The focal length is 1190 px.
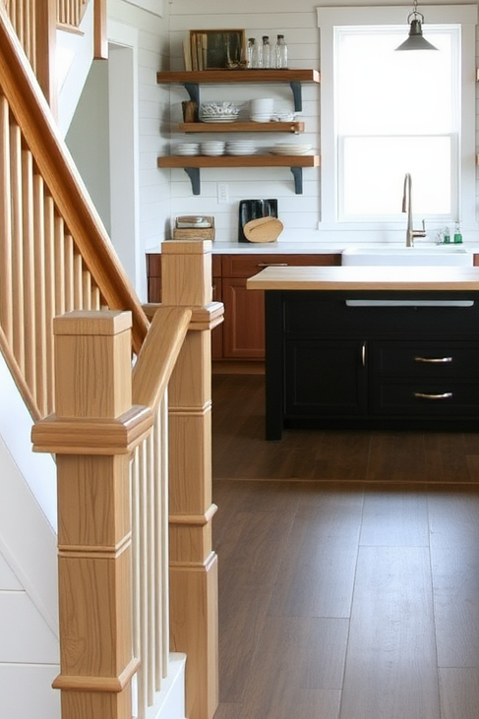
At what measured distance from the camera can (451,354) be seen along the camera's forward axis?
6.05m

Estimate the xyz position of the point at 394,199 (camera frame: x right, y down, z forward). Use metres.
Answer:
(1.14, -1.17, 8.61)

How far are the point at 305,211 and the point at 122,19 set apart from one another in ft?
6.81

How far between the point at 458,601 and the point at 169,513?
133 centimetres

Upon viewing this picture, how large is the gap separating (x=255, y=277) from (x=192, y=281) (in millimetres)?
3055

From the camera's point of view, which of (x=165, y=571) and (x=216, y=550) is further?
(x=216, y=550)

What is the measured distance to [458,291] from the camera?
5.86m

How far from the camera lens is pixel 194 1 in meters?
8.50

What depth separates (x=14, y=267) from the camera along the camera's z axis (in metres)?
2.56

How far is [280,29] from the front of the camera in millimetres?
8457

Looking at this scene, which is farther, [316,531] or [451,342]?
[451,342]

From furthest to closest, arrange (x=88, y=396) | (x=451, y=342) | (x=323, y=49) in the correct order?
(x=323, y=49), (x=451, y=342), (x=88, y=396)

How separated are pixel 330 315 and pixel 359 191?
2793 mm

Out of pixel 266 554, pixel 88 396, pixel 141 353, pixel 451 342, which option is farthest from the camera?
pixel 451 342

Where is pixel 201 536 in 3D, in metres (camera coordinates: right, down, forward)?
(-0.09, 0.44, 3.05)

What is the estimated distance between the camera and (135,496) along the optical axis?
7.94 feet

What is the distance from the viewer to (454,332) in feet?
19.7

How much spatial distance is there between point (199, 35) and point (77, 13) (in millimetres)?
2951

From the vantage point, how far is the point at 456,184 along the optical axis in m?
8.45

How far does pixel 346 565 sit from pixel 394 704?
1.10 meters

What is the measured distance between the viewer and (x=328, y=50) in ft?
27.6

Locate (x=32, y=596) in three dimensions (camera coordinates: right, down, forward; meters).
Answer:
(-0.40, 0.46, 2.39)

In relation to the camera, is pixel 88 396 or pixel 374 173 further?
pixel 374 173
